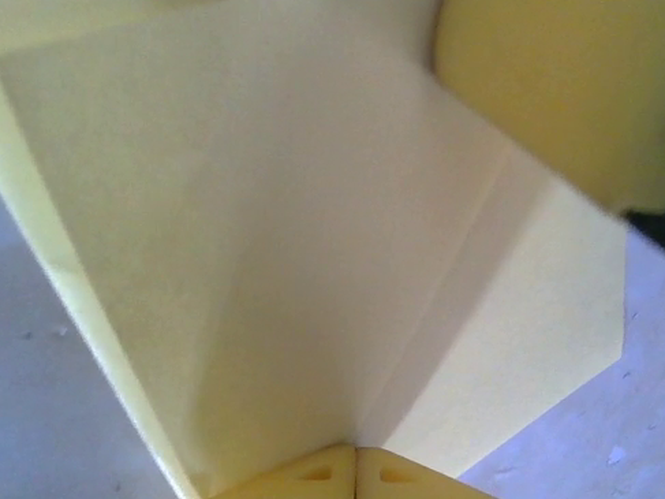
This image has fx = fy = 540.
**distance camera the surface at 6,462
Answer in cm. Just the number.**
6.4

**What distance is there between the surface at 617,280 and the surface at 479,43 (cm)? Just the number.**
7.3

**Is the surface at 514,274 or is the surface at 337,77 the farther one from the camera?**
surface at 514,274

